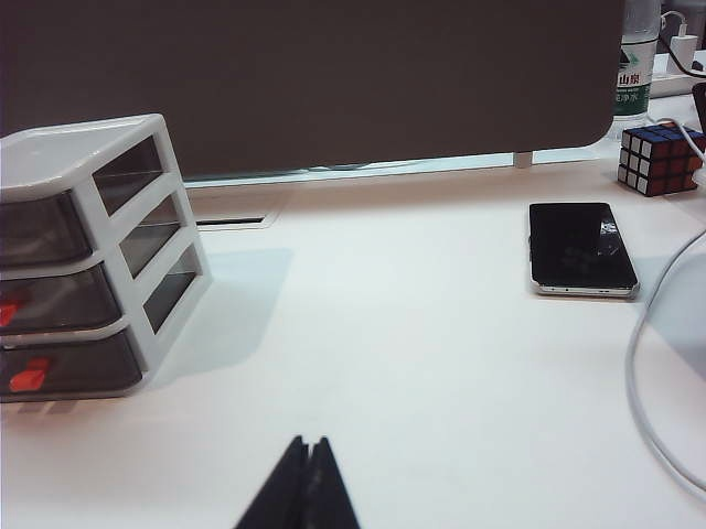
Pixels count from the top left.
From the lens, the surface at (102,461) is about 30.3 centimeters away.
From where the picture was taken, the surface at (320,57) is about 60.1 centimeters away.
The distance between the lens and the surface at (108,499) is 27.8 centimeters.
The range from the camera to the surface at (453,86) is 60.1 centimeters.
Comparing how far the surface at (656,486) and the surface at (493,322) are from the camera, the nearer is the surface at (656,486).
As the crow flies, the surface at (493,322) to the surface at (320,57) is 39.6 centimeters.
The actual distance between the surface at (656,486) and the surface at (102,461) is close to 30.5 centimeters.
